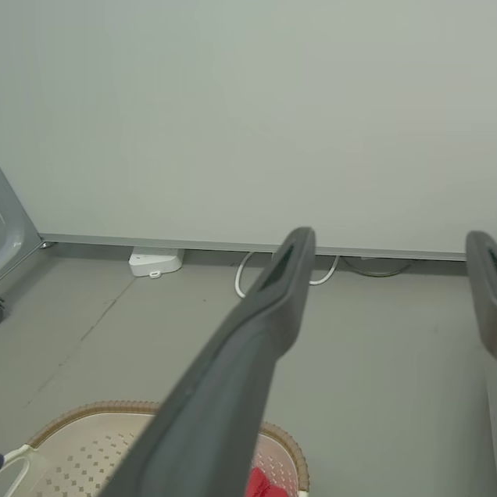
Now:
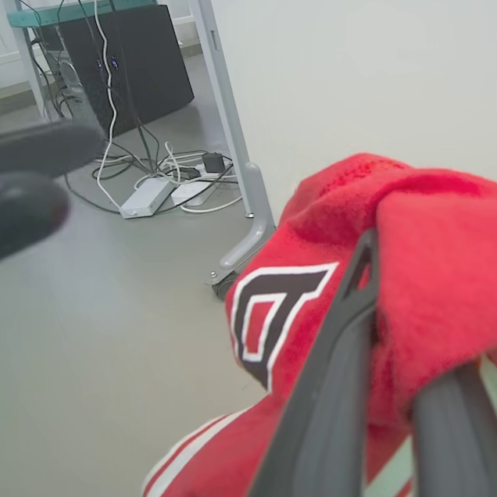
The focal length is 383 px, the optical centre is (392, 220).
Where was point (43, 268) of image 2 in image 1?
out of view
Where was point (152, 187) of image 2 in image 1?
out of view
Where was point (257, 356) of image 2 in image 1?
moved
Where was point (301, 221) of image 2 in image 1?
moved
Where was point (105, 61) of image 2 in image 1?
out of view
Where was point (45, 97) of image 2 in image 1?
out of view
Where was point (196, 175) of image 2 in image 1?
out of view
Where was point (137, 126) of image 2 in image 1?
out of view
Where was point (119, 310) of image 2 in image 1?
out of view
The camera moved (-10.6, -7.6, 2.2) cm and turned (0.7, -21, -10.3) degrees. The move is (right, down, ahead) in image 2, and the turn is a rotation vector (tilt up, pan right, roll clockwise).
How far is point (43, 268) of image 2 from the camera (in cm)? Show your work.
Match in image 1: out of view, so can't triangulate
Estimated depth ≈ 93.9 cm
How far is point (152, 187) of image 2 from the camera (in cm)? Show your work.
Match in image 1: out of view, so can't triangulate
Estimated depth ≈ 120.2 cm
